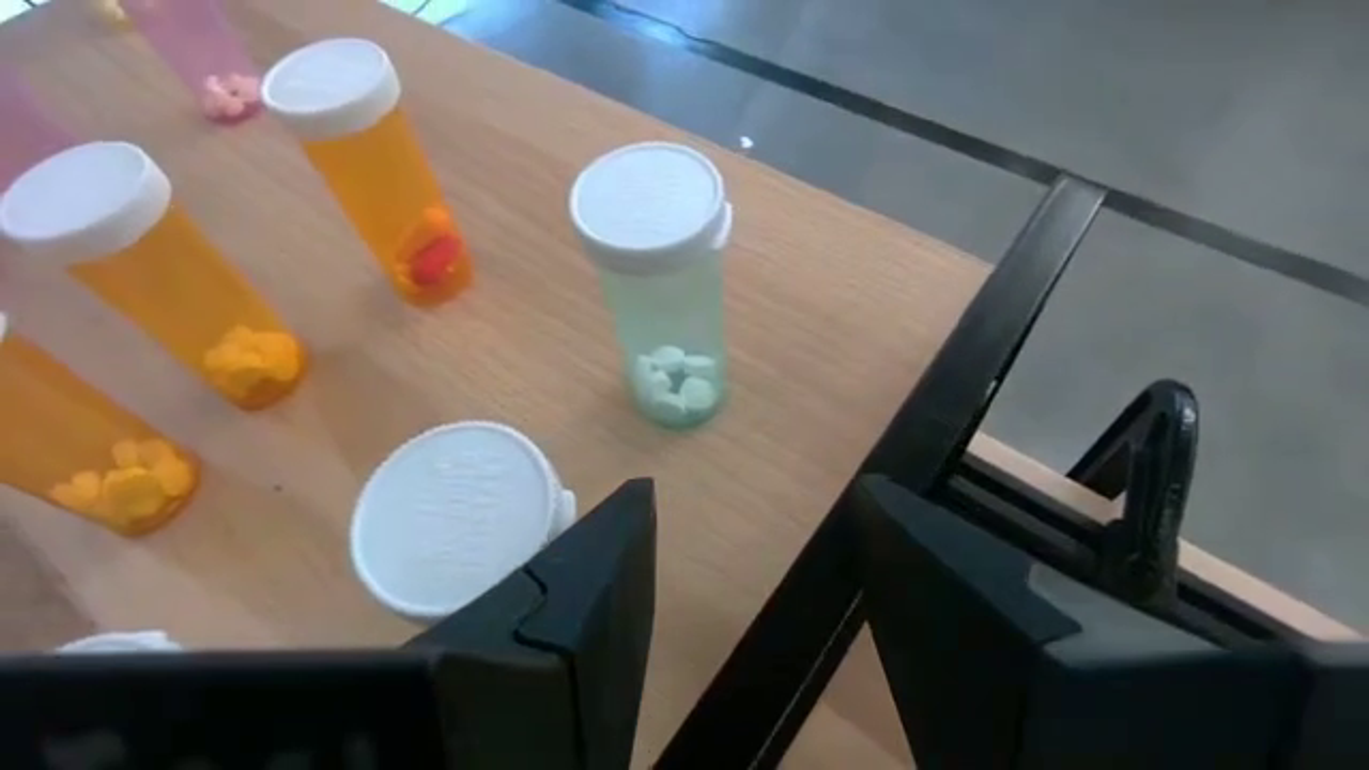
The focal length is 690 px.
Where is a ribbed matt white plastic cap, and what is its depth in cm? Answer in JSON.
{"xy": [649, 195], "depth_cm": 11.5}
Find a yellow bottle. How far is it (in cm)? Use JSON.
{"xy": [330, 86], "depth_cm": 13.9}
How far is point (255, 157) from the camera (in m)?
0.226
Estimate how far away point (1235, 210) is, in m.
1.501
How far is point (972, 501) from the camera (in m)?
0.289
